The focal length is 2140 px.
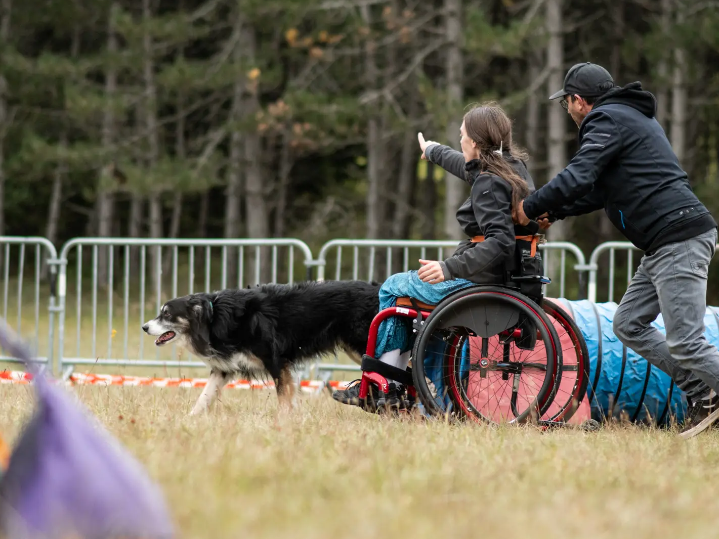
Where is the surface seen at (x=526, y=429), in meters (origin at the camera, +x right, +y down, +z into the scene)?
(0.80, 0.77, 10.26)

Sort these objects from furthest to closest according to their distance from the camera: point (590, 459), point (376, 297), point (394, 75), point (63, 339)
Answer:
point (394, 75), point (63, 339), point (376, 297), point (590, 459)

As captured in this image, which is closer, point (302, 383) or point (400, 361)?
point (400, 361)

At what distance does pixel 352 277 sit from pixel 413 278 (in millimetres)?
13044

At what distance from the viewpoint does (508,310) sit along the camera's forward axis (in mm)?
10961

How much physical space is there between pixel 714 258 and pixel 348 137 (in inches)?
344

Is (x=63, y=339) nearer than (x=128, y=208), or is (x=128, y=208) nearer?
(x=63, y=339)

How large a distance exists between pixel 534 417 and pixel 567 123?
32761 mm

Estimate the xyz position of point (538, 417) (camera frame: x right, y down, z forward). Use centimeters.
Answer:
(90, 75, 1080)

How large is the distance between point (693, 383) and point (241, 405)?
339cm

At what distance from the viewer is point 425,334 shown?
35.8ft

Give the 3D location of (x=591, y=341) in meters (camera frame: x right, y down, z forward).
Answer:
(1.31, 0.40, 12.10)

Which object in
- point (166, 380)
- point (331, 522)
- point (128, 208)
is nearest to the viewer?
point (331, 522)

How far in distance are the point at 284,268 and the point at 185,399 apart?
76.8 ft

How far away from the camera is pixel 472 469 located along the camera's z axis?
771 cm

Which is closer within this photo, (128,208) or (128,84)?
(128,84)

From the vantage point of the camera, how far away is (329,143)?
40378 millimetres

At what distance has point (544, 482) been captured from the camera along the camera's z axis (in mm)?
7443

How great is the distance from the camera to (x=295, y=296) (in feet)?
44.6

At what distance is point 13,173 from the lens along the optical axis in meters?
47.5

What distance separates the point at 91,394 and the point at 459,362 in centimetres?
292

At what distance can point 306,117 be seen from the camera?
127 ft

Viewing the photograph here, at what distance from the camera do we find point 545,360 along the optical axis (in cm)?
1131
